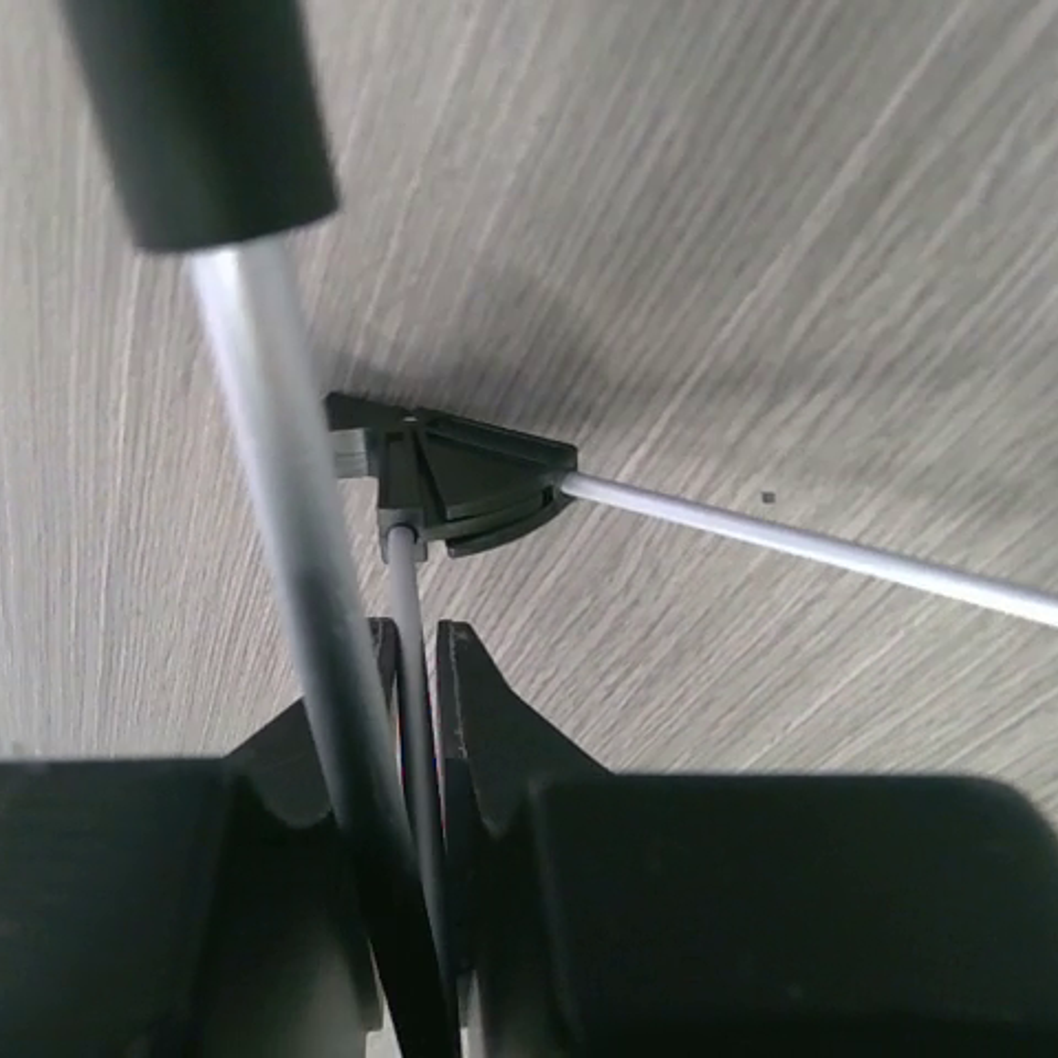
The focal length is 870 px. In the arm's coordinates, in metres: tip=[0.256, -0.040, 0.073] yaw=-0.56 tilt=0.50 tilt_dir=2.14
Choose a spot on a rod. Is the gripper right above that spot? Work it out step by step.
Rod: at (988, 594)
Where the gripper would land: (498, 523)
Gap right in the picture: about 0.092 m
Gap up in the picture: about -0.010 m
Picture right, in the arm's axes = (cos(yaw), sin(yaw)) = (cos(-0.56), sin(-0.56)) = (0.847, -0.531)
Picture up, in the arm's axes = (-sin(yaw), cos(yaw)) = (0.531, 0.847)
Move = gap right * picture right + gap up * picture up = 0.092 * (0.847, -0.531) + (-0.010) * (0.531, 0.847) = (0.073, -0.057) m
Target = tip + move = (0.256, -0.040) + (0.073, -0.057) = (0.329, -0.097) m
Length of the move = sqrt(0.073^2 + (-0.057)^2) = 0.093 m
Lined up (within 0.02 m)? 0.093 >= 0.02, so no
